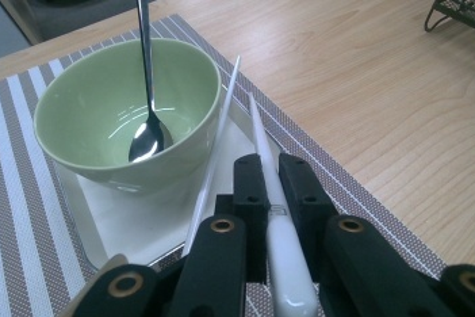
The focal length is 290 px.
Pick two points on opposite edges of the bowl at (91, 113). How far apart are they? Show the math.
Actual size ≈ 11.6 cm
Opposite edges: (34, 115), (217, 115)
Size in pixels = 217 − 34 = 183 px
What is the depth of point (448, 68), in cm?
28.6
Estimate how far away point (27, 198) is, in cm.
23.0
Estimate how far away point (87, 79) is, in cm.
21.9
